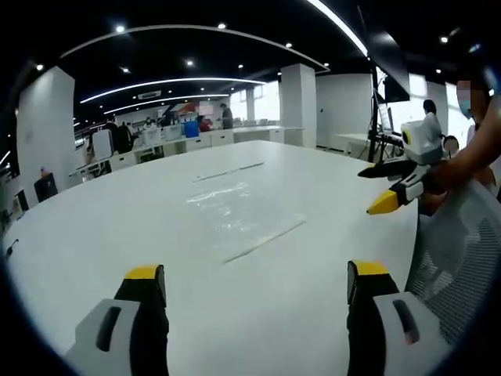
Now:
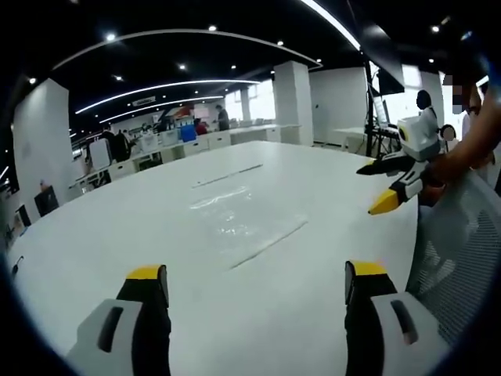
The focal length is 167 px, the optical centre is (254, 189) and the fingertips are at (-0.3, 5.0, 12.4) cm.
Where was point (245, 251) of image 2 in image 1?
[241, 247]
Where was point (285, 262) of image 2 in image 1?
[281, 259]
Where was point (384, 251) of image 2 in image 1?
[383, 254]
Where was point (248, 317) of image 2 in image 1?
[241, 314]
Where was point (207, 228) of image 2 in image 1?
[203, 222]
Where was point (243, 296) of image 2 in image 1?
[236, 292]
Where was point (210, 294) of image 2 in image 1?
[204, 289]
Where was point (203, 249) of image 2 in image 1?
[198, 243]
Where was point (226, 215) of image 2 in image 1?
[223, 210]
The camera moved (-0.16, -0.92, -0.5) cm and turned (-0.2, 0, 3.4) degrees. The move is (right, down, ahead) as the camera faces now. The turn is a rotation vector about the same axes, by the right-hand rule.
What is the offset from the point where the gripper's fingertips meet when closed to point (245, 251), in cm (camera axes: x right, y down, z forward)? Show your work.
In image 1: (241, 247)
Lens distortion: small
With the camera's turn undone = (241, 247) rotated by (0.2, 0, -3.4) degrees = (244, 247)
Shift in y = 247 − 251 = -4 px, too small to triangulate
Estimated depth ≈ 25.3 cm
Right of the camera ≈ -1.5 cm
Down from the camera ≈ 10.0 cm
From the fingertips = (right, down, depth) − fingertips = (-1.5, 10.0, 25.3) − (-0.3, 5.0, 12.4) = (-1.2, 5.0, 12.9) cm
Would closing now pinch that exact spot? no
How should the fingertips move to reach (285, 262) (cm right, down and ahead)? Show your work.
In image 1: (281, 259)
Lens distortion: small
With the camera's turn undone = (281, 259) rotated by (0.2, 0, -3.4) degrees = (285, 257)
Shift in y = 257 − 262 = -5 px, too small to triangulate
Estimated depth ≈ 22.4 cm
Right of the camera ≈ 4.4 cm
Down from the camera ≈ 10.6 cm
From the fingertips = (right, down, depth) − fingertips = (4.4, 10.6, 22.4) − (-0.3, 5.0, 12.4) = (4.7, 5.6, 10.0) cm
Would closing now pinch that exact spot? no
